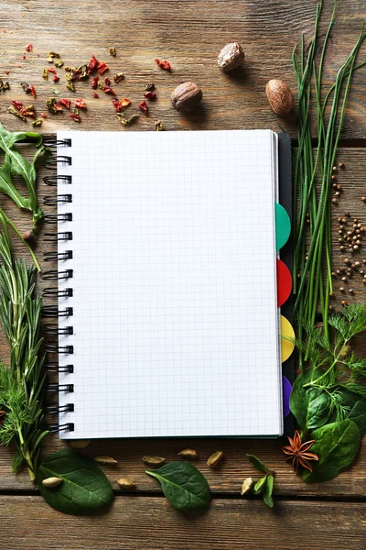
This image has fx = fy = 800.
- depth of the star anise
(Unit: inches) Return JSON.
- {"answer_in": 21.2}
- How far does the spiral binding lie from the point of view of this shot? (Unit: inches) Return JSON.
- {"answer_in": 21.6}
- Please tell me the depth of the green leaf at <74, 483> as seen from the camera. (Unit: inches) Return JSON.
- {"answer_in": 21.3}
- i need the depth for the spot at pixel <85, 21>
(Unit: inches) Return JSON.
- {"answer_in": 22.0}
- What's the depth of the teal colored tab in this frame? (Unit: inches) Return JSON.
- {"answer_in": 21.6}
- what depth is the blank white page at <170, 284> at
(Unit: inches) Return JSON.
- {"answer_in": 21.5}
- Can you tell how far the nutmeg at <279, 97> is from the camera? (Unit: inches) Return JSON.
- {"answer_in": 21.5}
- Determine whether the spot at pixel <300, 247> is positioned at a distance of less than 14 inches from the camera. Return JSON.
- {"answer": false}
